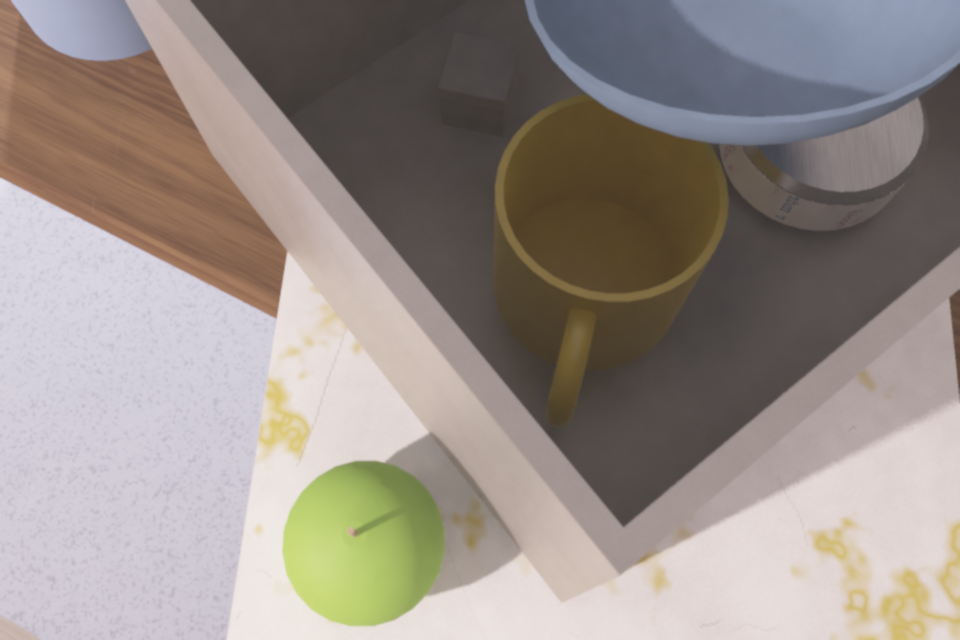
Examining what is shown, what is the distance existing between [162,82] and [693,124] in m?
0.284

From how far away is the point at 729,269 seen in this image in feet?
1.350

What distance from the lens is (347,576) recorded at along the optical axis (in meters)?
0.319

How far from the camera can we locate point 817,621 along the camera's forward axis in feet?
1.196

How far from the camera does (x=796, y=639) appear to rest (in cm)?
36.2

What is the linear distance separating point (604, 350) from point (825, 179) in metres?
0.121

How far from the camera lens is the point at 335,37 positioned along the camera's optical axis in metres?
0.414

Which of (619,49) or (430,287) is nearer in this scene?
(619,49)

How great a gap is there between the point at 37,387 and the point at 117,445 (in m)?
0.155

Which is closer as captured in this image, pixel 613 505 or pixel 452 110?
pixel 613 505

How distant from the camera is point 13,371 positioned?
1347 millimetres

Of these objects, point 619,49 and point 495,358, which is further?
point 495,358

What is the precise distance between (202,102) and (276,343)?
118 millimetres

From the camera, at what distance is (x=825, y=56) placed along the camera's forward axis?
0.342 m

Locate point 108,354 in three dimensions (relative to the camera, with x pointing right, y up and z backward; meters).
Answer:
(-0.551, -0.051, -1.354)

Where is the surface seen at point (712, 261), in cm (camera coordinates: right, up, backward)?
(10.5, 2.6, -41.3)

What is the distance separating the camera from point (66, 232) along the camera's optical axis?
142.0 centimetres
